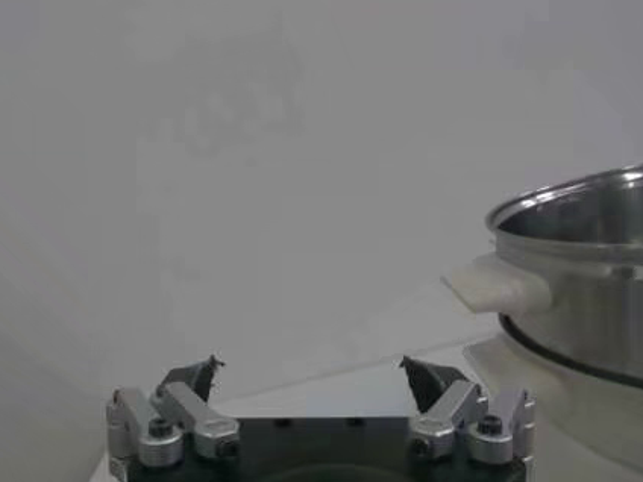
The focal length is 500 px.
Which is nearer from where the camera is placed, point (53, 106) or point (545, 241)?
point (545, 241)

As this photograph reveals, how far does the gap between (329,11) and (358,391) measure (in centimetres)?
46.3

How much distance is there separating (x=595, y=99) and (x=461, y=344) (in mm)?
362

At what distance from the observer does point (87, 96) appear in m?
0.57

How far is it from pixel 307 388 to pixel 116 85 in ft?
1.47

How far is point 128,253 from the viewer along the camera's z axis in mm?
615

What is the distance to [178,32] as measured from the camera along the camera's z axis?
0.58 m

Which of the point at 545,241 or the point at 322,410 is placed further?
the point at 322,410

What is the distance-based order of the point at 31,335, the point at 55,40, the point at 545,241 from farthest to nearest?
the point at 31,335, the point at 55,40, the point at 545,241

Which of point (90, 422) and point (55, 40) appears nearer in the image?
point (55, 40)

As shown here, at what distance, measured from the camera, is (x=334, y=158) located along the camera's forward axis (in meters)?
0.63

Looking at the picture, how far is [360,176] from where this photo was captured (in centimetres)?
64.2

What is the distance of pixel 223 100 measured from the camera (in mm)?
598

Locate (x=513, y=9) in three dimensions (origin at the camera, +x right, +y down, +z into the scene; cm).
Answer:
(23.3, -28.2, 63.3)

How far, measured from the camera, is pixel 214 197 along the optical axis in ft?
2.03

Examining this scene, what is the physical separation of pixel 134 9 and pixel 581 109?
569mm

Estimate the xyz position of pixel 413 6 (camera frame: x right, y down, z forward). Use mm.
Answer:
(109, -281, 613)

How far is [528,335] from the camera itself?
13.01 inches

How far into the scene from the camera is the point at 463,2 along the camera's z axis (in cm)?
62.1

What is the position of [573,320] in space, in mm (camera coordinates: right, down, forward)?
(140, 44, 286)

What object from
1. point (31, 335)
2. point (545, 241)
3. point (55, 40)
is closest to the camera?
point (545, 241)

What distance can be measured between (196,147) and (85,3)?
0.662 ft

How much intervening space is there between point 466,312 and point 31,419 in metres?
0.61
